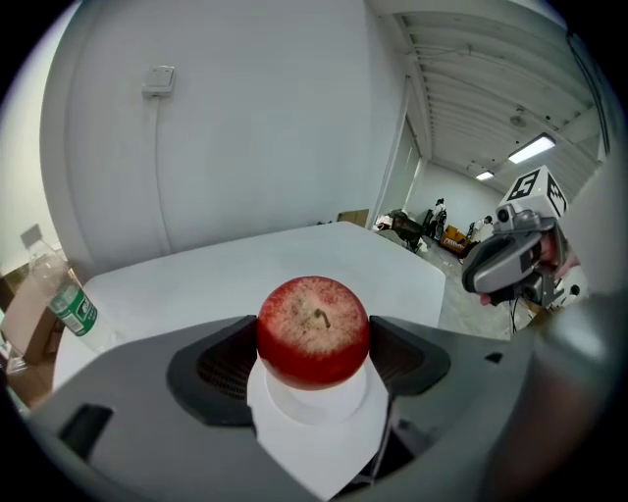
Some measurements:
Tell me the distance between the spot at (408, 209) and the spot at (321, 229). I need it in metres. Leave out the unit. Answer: 5.330
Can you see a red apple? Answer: Yep.
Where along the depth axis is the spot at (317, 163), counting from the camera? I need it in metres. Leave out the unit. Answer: 0.715
